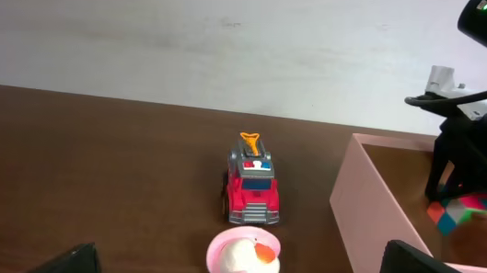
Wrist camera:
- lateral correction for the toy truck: Right by 0.3 inches
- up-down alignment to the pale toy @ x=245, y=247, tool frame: Down by 4.3 inches
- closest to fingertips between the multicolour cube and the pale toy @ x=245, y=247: The pale toy
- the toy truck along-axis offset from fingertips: 7.8 inches
